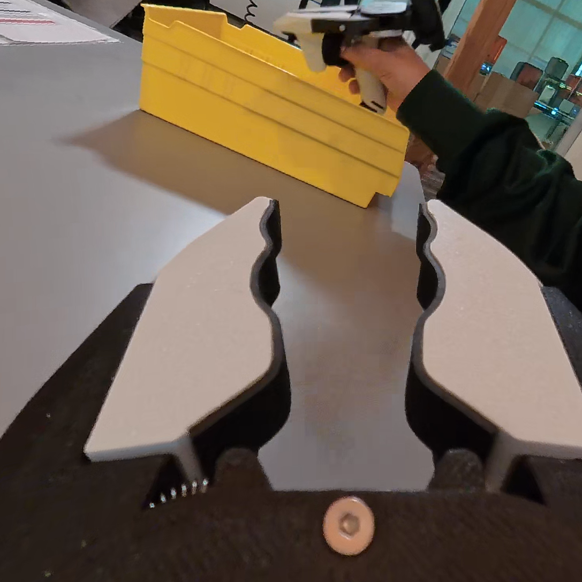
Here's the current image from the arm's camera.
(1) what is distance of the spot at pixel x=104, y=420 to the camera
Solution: 7.4 centimeters
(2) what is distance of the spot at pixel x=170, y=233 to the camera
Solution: 31.0 centimeters
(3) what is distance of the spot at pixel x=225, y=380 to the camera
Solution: 7.7 centimeters
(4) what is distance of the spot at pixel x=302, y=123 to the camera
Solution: 42.0 centimeters
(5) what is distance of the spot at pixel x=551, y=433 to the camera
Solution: 6.2 centimeters
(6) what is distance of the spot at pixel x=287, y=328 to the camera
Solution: 27.4 centimeters
